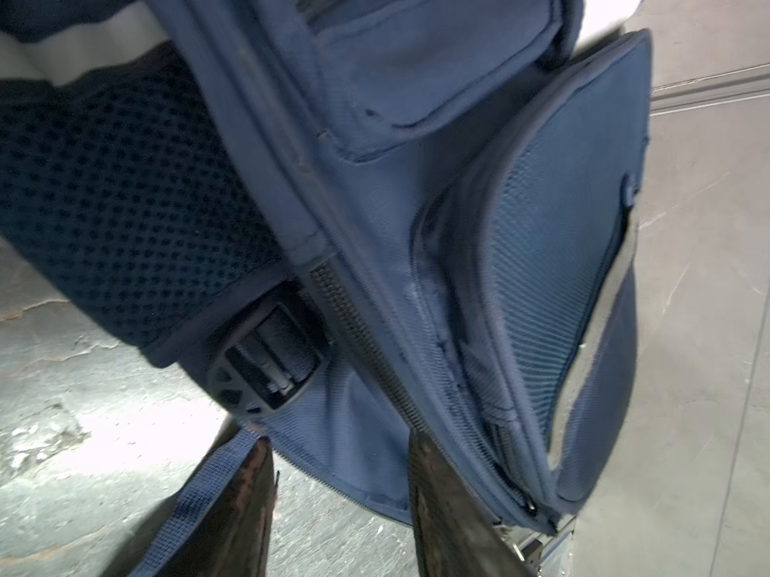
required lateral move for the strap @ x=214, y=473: left
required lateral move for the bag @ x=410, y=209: right
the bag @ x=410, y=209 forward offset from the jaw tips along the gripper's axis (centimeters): 4
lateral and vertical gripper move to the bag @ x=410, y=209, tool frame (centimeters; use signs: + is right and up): 2, 6
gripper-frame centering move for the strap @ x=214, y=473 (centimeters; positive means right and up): -6, -7
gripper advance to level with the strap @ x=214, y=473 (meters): 0.04
